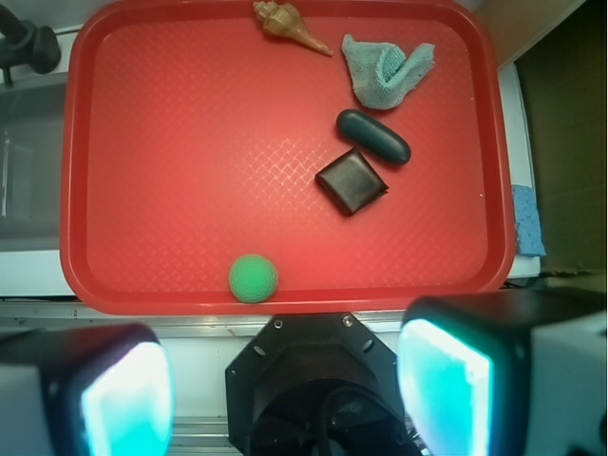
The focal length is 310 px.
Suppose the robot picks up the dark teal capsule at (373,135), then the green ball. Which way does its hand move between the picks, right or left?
Left
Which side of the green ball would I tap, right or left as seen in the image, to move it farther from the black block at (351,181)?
Right
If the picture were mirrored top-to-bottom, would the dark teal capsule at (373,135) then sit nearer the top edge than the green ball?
No
